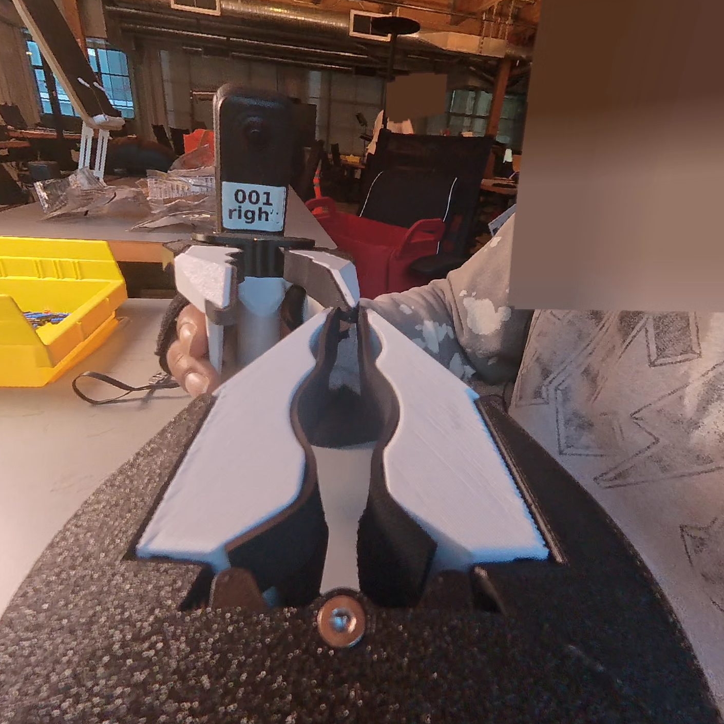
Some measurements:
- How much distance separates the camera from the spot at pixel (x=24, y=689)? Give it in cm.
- roughly 4.8 cm
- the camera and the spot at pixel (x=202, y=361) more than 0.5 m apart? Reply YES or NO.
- NO
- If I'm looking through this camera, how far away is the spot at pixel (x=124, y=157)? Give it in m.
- roughly 1.395 m
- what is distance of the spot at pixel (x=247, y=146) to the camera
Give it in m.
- roughly 0.238 m
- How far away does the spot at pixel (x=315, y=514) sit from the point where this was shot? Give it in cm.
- roughly 7.8 cm
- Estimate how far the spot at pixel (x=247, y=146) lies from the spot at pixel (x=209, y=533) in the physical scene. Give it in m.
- roughly 0.236 m
